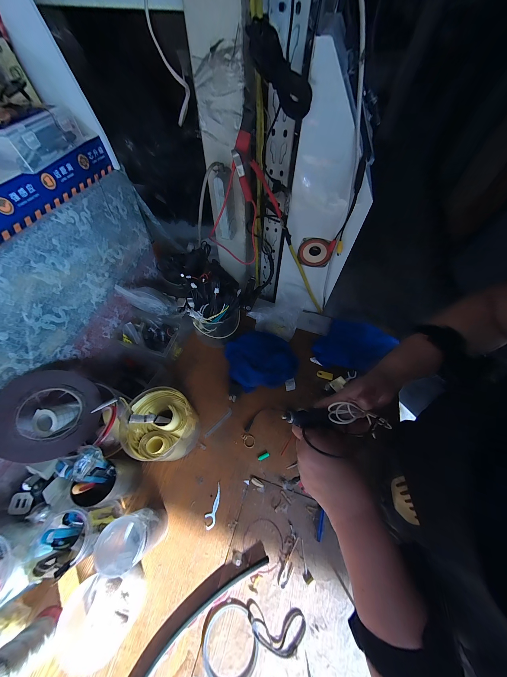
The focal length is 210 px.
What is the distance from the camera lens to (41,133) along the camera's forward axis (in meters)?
0.295

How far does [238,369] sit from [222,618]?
0.421 m

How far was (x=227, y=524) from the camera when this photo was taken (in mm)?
409

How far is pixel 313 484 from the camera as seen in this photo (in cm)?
24.9

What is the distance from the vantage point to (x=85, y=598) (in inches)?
13.73

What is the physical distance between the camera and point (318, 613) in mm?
353

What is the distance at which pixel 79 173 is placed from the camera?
0.364 m

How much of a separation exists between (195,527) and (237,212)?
0.638 meters

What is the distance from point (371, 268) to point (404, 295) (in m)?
0.303

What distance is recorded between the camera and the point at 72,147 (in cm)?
34.0

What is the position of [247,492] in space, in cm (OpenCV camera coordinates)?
(-1.1, 31.2, 43.3)

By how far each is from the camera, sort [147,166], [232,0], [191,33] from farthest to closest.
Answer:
[147,166] > [191,33] > [232,0]

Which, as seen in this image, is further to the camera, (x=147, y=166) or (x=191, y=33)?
(x=147, y=166)

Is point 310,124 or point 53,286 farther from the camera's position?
point 53,286

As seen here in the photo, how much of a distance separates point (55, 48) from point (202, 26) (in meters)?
0.214

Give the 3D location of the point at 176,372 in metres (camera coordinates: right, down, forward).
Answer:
(-0.195, 0.086, 0.543)

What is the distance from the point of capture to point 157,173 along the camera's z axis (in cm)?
123.8

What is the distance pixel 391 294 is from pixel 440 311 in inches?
12.54

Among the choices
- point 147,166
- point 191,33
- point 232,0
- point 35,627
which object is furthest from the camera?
point 147,166

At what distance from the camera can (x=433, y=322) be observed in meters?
1.515

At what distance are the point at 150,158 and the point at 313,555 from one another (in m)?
1.735

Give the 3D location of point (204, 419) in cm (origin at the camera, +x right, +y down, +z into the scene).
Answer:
(-11.4, 19.0, 49.8)

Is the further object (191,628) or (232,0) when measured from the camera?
(191,628)
